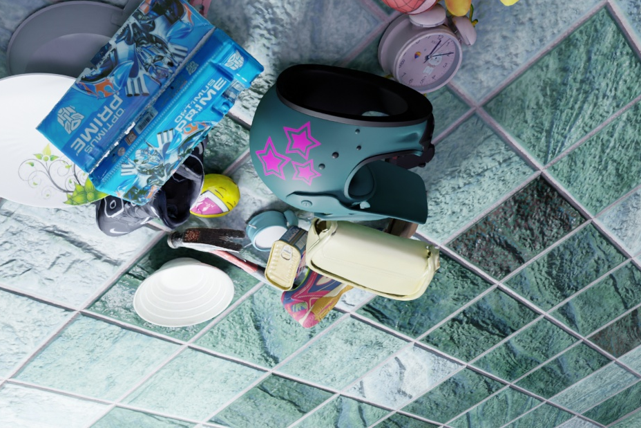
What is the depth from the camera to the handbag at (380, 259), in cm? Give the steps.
Edges: (306, 241), (433, 276)
Real size across the view ~ 21.6 cm
Size in the image = sqrt((433 - 306)**2 + (276 - 241)**2) = 132 px
Focal length ~ 630 px
Distance = focal length * real size / size in the image = 630 * 21.6 / 132 = 103.1 cm
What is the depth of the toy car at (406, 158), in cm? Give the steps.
Edges: (387, 162), (434, 144)
Real size across the view ~ 8.3 cm
Size in the image = sqrt((434 - 387)**2 + (162 - 144)**2) = 50 px
Distance = focal length * real size / size in the image = 630 * 8.3 / 50 = 104.6 cm
